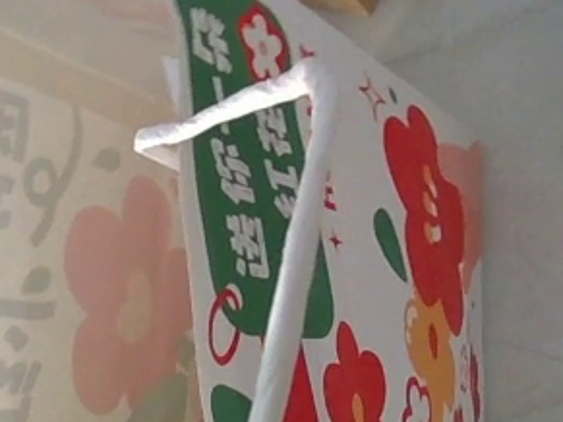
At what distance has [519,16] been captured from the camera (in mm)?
410

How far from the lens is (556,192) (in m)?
0.38

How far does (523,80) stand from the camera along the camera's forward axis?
40.2cm

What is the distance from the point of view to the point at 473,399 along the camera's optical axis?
337mm

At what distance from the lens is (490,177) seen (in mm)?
398

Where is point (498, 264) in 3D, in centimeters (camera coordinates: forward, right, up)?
(38.8, 10.7, -2.7)

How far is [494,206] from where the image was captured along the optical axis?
0.40 meters

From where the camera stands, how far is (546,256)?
37.9 centimetres

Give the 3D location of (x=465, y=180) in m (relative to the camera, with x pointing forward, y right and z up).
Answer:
(0.354, 0.083, 0.013)

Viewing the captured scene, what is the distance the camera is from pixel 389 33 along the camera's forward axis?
17.32 inches

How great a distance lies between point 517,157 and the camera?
0.40 m
